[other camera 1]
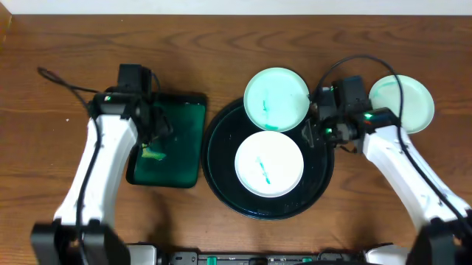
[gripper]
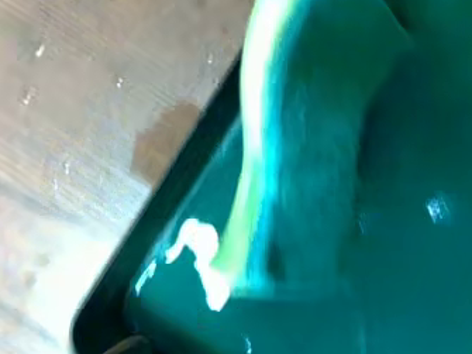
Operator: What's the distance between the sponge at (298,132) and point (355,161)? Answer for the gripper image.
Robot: approx. 3.4 cm
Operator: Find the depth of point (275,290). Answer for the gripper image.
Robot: approx. 16.2 cm
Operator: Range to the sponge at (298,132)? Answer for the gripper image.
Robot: approx. 15.8 cm
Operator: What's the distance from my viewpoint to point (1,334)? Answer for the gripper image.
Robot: approx. 26.3 cm
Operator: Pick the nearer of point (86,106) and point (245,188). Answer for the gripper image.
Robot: point (245,188)
